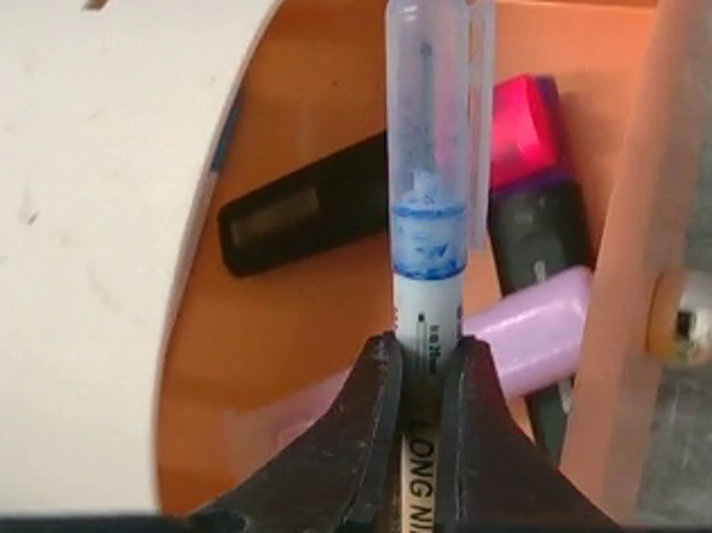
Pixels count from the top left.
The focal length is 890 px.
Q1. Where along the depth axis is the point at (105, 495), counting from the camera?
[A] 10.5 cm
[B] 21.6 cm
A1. [B]

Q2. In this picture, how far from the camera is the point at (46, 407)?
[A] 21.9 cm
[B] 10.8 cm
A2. [A]

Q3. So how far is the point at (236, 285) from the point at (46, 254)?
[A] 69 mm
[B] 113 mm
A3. [A]

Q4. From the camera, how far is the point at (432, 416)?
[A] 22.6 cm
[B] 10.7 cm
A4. [B]

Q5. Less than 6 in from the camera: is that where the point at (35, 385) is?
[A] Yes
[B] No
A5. [B]

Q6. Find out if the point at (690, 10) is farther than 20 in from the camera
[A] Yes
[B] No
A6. [B]

